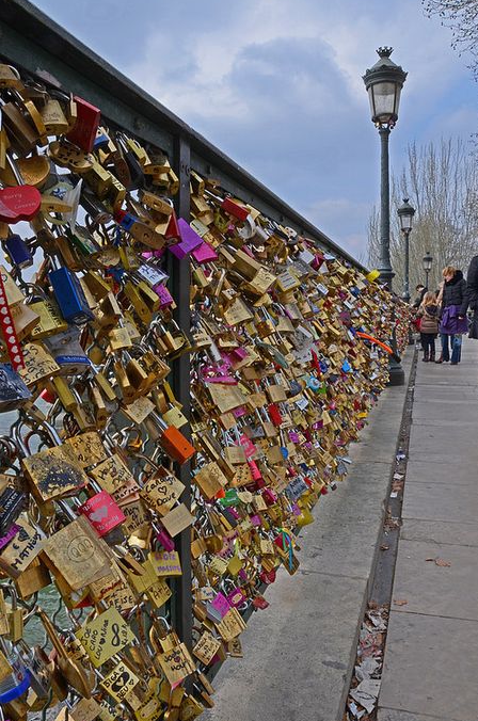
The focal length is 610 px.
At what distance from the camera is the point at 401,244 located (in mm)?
44213

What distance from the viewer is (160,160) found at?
4.42ft

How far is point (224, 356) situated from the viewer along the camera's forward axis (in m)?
1.78

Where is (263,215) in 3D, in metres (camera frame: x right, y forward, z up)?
(0.09, 2.24, 0.53)

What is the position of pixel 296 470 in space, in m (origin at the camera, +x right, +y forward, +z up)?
(0.24, 2.60, -0.47)

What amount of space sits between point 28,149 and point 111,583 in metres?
0.71

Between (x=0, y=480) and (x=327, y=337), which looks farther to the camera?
(x=327, y=337)

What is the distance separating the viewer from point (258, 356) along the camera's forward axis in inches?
78.6

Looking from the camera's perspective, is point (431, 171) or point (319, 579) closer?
point (319, 579)

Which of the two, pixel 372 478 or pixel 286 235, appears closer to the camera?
pixel 286 235

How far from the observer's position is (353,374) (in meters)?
4.75

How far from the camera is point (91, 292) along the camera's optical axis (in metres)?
1.07

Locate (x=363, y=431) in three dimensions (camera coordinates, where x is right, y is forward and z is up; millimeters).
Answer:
(1089, 5341, -622)

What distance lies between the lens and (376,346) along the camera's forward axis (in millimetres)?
6896

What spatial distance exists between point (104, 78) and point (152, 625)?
113 centimetres

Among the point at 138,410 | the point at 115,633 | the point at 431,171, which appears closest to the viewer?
the point at 115,633

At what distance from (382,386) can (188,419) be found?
20.5ft

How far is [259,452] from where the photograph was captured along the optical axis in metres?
2.01

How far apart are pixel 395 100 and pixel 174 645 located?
26.9 ft

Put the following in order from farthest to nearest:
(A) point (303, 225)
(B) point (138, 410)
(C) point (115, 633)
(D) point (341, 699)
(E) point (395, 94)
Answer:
1. (E) point (395, 94)
2. (A) point (303, 225)
3. (D) point (341, 699)
4. (B) point (138, 410)
5. (C) point (115, 633)

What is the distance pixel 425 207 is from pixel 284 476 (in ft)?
144

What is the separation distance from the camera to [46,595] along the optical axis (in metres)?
2.17

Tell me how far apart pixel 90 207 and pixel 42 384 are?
1.13ft
